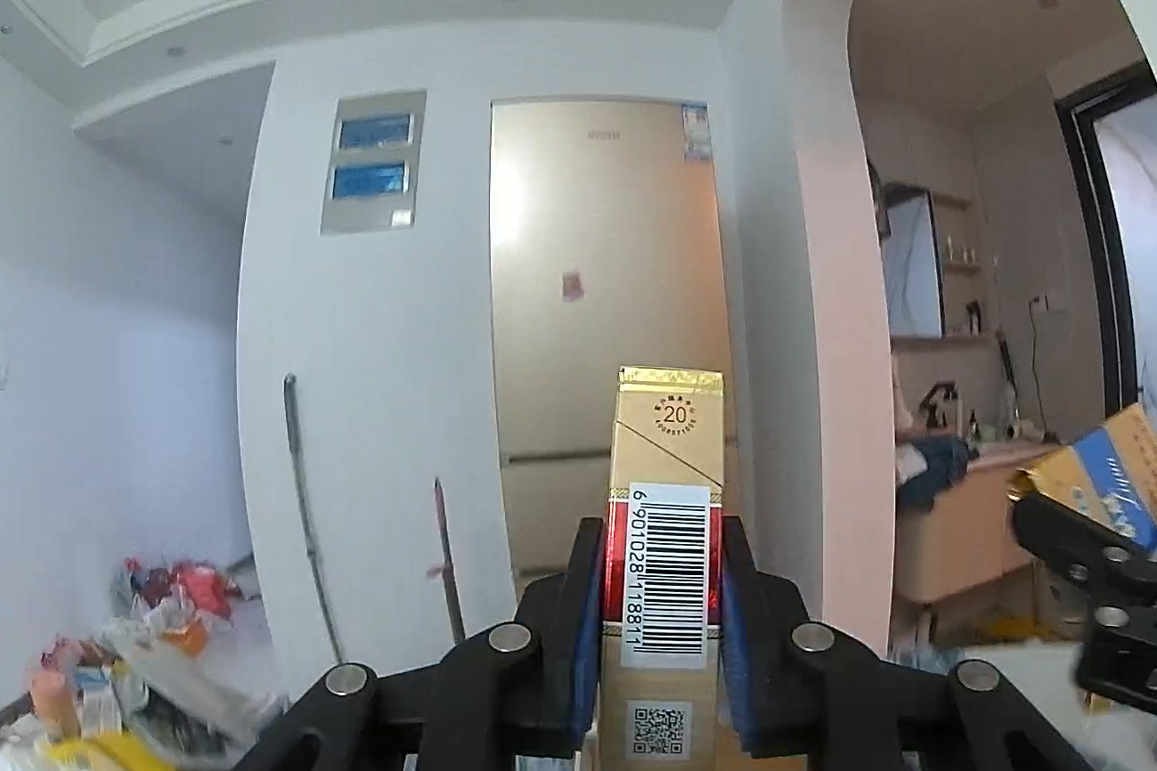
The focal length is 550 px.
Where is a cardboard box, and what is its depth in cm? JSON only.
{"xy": [667, 450], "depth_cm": 10.7}
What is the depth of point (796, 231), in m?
1.406
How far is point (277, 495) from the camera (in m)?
1.410
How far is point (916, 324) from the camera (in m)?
1.976
